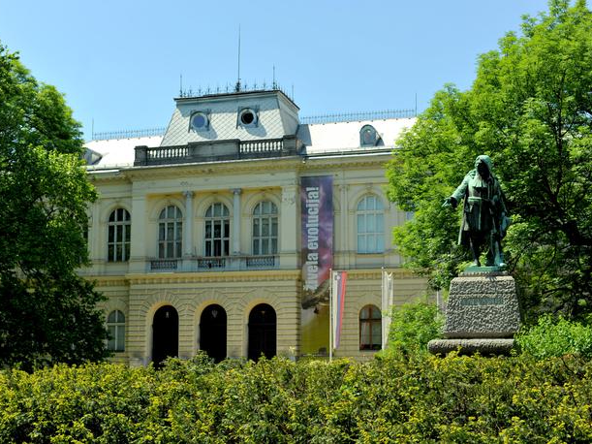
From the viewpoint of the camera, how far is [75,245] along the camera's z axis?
27.2 m

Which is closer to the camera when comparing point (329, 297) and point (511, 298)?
point (511, 298)

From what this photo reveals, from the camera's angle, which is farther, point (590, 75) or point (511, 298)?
point (590, 75)

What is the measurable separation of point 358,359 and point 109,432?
3033 cm

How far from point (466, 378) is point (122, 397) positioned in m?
3.92

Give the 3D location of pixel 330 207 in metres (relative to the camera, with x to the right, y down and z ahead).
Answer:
(1.58, -0.64, 39.86)

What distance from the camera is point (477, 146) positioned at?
2325 centimetres

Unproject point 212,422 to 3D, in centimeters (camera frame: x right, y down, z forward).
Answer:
(-89, 215, 944)

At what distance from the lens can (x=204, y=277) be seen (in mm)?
41306

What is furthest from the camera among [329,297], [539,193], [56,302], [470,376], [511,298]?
[329,297]

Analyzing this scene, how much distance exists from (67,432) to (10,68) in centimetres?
2020

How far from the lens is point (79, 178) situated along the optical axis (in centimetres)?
2823

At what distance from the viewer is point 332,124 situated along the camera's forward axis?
43.6 m

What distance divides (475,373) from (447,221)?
1492 cm

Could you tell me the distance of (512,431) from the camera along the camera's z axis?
25.6 feet

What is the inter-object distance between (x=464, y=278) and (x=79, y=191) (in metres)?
17.6

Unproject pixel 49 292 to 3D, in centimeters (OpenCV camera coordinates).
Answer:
(-766, 219, 2734)

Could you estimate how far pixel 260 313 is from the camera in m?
41.0

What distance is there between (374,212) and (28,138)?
17105 mm

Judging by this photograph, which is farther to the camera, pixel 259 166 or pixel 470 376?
pixel 259 166

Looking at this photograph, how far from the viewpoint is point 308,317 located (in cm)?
3963

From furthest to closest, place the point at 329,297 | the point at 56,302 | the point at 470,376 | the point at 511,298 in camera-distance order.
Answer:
the point at 329,297 → the point at 56,302 → the point at 511,298 → the point at 470,376

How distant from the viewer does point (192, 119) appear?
44.0 m
